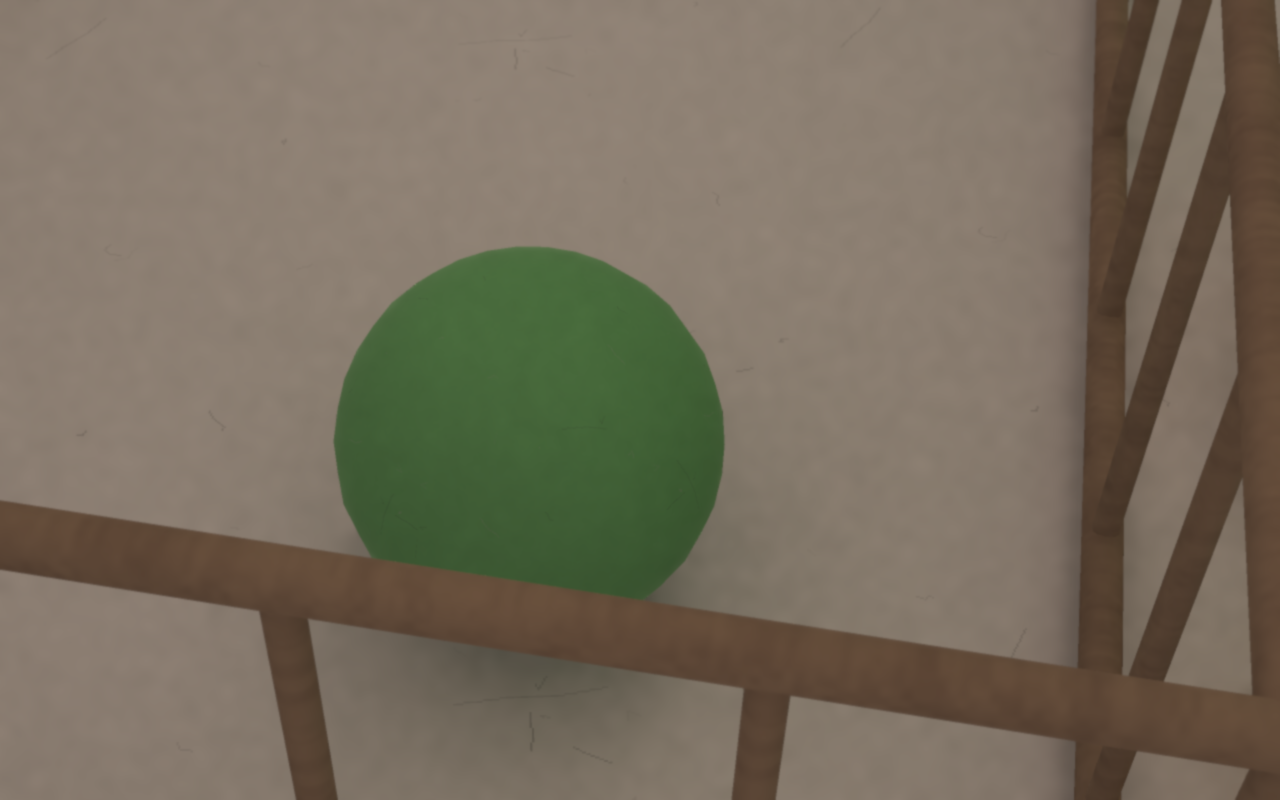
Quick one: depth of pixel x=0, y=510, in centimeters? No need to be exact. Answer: 18
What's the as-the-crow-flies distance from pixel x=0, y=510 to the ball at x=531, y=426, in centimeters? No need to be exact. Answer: 9
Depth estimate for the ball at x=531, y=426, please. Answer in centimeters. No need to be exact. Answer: 26
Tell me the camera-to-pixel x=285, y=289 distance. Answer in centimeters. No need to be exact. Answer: 35
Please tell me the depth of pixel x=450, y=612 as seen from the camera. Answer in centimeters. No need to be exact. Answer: 18
